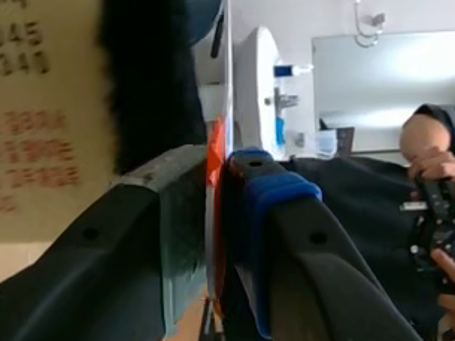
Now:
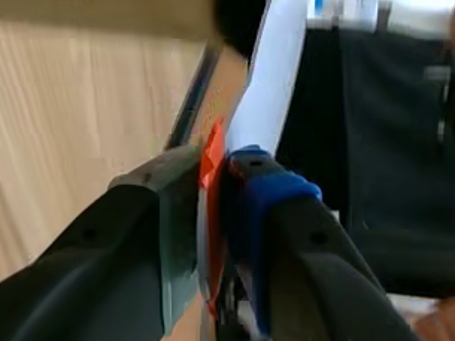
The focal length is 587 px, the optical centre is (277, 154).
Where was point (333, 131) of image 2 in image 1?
hidden
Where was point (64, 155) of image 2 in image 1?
hidden
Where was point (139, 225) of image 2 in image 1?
on the gripper
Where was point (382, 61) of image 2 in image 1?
[340, 191]
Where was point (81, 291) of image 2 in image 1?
on the gripper
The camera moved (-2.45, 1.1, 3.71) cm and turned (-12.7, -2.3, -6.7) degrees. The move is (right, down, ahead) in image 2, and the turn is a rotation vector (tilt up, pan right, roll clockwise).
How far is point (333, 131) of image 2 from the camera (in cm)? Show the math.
Match in image 1: hidden, so can't triangulate
Depth by eye ~ 116.6 cm
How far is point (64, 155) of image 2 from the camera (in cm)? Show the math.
Match in image 1: hidden, so can't triangulate
Depth by eye ~ 28.0 cm
